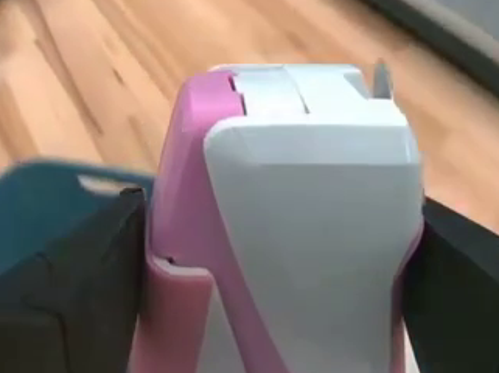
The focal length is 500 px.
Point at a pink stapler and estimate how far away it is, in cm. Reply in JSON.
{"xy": [286, 218], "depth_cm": 7.8}
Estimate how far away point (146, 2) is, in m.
0.49
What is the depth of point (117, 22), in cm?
48.8
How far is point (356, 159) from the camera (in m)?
0.08
